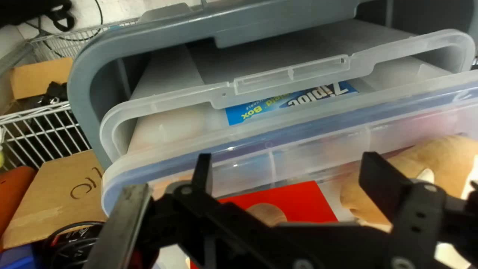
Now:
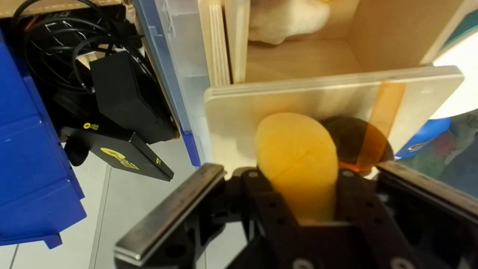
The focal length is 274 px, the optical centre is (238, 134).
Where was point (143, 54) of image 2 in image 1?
hidden
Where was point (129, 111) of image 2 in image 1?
out of view
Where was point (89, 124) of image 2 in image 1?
out of view
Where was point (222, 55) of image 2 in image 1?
out of view
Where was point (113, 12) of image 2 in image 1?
hidden
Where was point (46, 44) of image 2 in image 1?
[67, 256]
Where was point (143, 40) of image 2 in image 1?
hidden
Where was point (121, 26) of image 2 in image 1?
hidden
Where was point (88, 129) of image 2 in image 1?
out of view
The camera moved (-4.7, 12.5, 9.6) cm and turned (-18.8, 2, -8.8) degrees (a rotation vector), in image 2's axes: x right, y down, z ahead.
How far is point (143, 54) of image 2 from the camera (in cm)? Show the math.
In image 1: hidden, so can't triangulate
Estimated depth ≈ 41.4 cm
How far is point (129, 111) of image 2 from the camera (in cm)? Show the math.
In image 1: out of view, so can't triangulate
Estimated depth ≈ 40.3 cm
